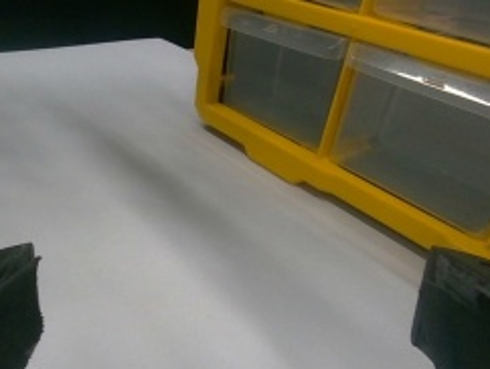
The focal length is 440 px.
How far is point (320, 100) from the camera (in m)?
0.306
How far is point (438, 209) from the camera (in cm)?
26.5
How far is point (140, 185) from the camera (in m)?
0.319
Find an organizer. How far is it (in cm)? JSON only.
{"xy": [436, 149], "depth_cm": 25.4}
